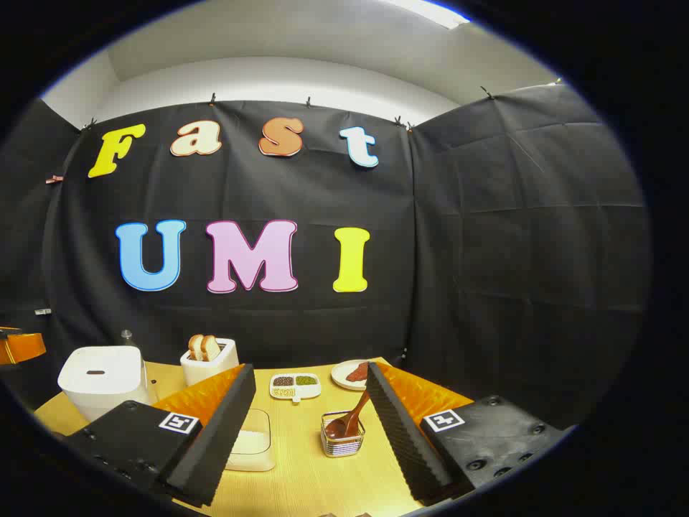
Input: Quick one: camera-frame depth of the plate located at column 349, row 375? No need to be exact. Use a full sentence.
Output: The camera is separated from the plate located at column 349, row 375 by 27 in.
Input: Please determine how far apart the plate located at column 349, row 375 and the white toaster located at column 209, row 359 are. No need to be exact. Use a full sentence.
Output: Going straight from the plate located at column 349, row 375 to the white toaster located at column 209, row 359 covers 18 in.
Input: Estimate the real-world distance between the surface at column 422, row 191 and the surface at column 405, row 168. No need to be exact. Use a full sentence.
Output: As the crow flies, the surface at column 422, row 191 to the surface at column 405, row 168 is 9 in.
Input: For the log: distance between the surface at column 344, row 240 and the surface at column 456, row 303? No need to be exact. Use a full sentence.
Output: As the crow flies, the surface at column 344, row 240 to the surface at column 456, row 303 is 24 in.
